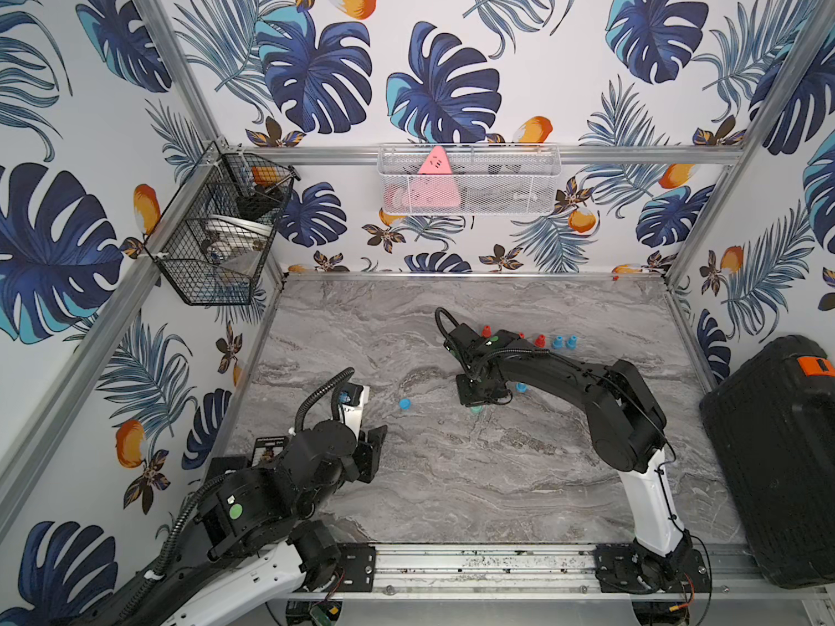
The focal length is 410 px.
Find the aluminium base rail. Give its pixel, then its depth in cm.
(543, 573), 76.9 cm
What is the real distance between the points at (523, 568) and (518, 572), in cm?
1.3
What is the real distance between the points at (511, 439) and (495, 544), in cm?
21.4
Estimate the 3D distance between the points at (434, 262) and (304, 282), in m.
0.393
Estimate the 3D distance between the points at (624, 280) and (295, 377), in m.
0.981
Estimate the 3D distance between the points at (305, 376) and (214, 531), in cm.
59.6
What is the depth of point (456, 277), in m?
1.293
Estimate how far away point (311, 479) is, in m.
0.493
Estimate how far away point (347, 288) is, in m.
1.216
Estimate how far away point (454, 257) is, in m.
1.239
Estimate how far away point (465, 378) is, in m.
0.877
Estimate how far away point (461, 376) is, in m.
0.879
